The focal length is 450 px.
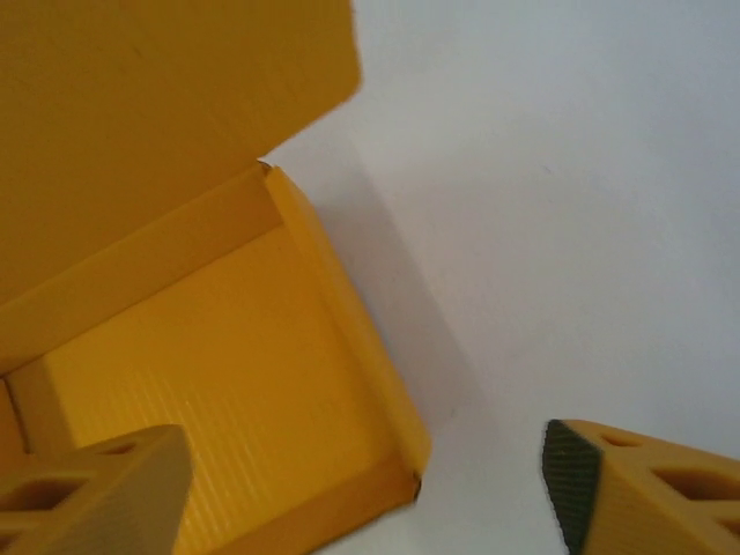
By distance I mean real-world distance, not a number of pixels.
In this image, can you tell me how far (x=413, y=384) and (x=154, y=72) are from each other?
0.406ft

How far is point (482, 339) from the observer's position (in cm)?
16.3

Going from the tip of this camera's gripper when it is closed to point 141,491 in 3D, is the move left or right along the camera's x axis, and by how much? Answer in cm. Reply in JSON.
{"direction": "left", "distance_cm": 4.0}

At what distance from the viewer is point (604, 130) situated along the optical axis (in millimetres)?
170

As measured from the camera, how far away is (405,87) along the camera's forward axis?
180 mm

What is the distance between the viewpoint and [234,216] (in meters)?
0.15

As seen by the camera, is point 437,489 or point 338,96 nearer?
point 338,96

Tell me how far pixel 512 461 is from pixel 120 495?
127mm

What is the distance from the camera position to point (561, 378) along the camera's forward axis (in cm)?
15.8

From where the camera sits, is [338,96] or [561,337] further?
[561,337]

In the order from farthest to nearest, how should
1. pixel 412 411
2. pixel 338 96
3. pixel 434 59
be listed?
1. pixel 434 59
2. pixel 412 411
3. pixel 338 96

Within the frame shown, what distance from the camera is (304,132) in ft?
0.59

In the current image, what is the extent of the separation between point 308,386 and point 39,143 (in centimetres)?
11.2

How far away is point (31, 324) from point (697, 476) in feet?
0.60

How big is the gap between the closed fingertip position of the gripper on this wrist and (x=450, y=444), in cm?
7.4

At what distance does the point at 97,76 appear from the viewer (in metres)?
0.08

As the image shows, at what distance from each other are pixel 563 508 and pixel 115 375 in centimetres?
16.1

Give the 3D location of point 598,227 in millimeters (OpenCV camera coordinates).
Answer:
(83, -18, 165)

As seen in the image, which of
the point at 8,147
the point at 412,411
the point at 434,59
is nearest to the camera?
the point at 8,147

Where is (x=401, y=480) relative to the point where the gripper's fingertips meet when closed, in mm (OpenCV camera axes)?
(9, 36, 64)

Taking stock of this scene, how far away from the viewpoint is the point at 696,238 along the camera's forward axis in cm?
16.1

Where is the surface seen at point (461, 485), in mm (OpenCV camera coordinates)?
(31, 72, 156)

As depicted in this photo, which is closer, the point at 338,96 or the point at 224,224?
the point at 338,96

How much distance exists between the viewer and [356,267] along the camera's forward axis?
17.1 centimetres

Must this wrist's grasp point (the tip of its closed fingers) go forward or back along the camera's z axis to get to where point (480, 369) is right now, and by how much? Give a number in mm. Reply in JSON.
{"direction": "forward", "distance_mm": 68}

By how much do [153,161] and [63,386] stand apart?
121 mm

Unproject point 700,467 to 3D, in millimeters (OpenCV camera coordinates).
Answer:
(53, 31, 72)
